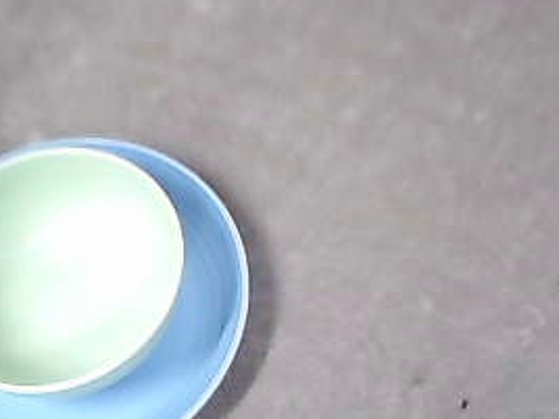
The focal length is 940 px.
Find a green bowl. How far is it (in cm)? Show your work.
Position in the image: (49, 267)
Edge pixels: (49, 149), (49, 392)
Size in the image = 392 - 149 = 243 px
True size: about 12.7 cm
Depth = focal length * true size / size in the image = 940 * 12.7 / 243 = 49.1 cm
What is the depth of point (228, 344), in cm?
47.6
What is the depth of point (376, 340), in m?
0.473
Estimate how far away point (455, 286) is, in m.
0.478
